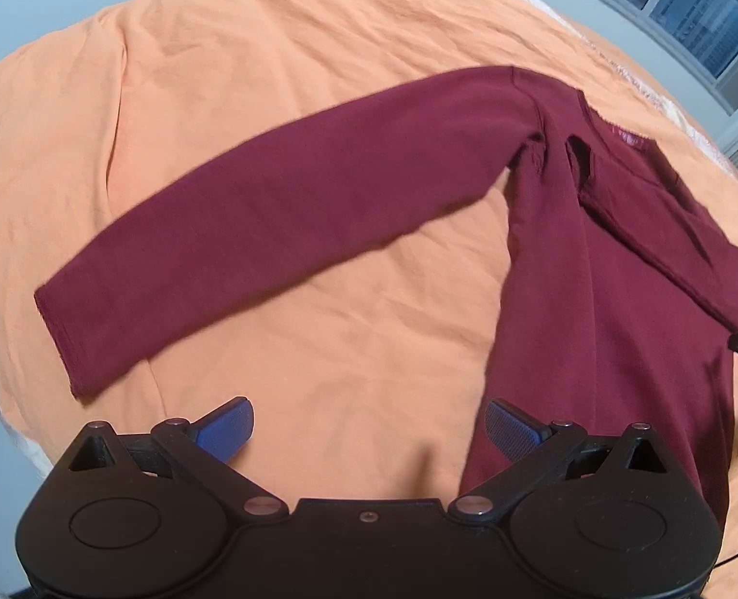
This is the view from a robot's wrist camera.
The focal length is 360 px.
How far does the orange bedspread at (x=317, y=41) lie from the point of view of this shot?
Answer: Maybe 346 millimeters.
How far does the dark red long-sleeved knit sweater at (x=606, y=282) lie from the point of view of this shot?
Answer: Maybe 264 millimeters.
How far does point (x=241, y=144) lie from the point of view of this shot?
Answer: Maybe 257 millimeters.
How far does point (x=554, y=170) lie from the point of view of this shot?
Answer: Maybe 294 millimeters.
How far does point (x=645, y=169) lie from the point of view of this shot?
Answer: Maybe 357 millimeters.
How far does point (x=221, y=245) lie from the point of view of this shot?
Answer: Maybe 225 millimeters.
